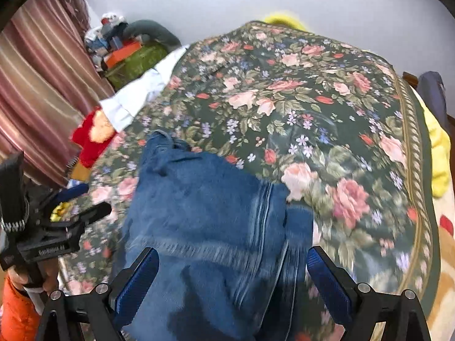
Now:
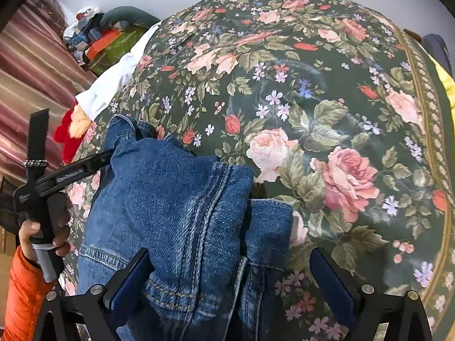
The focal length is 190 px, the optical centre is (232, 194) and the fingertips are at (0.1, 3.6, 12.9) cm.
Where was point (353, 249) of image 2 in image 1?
[352, 246]
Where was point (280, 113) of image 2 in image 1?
[305, 152]
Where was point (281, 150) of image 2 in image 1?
[306, 178]
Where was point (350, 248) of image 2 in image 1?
[351, 245]
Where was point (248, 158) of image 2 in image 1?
[282, 182]
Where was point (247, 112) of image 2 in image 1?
[282, 148]
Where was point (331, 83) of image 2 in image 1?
[341, 132]
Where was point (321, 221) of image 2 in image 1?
[330, 227]
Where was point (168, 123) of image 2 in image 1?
[208, 146]
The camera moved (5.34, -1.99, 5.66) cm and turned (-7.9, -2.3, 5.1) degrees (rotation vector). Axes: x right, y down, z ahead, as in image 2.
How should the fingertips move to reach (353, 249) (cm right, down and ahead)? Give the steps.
Match in image 1: (352, 246)
Lens distortion: significant, but it mostly cancels in the depth
With the camera's turn undone = (352, 246) rotated by (7.9, 2.3, -5.1) degrees = (363, 209)
Shift in y = 209 - 249 = -40 px
Pixels from centre = 209 - 194 = 15 px
Depth = (focal length * move down - pixels from centre * move ahead) / shift = (190 * (-1.99) - 15 * 5.66) / (-40) = (-378.1 - 84.9) / (-40) = -463 / (-40) = 11.6 cm
Right of the camera: about 9.0 cm
Down from the camera: about 4.1 cm
Offset = (right, down, depth) - fingertips = (9.0, 4.1, 11.6) - (0.1, 3.6, 12.9) = (8.9, 0.5, -1.3) cm
Would the fingertips close on that exact spot? no
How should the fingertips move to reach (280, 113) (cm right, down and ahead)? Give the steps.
Match in image 1: (305, 152)
Lens distortion: too large to triangulate
Depth by eye: about 15.2 cm
Right of the camera: about 4.3 cm
Down from the camera: about -7.1 cm
Offset = (right, down, depth) - fingertips = (4.3, -7.1, 15.2) - (0.1, 3.6, 12.9) = (4.2, -10.7, 2.3) cm
Would the fingertips close on that exact spot? no
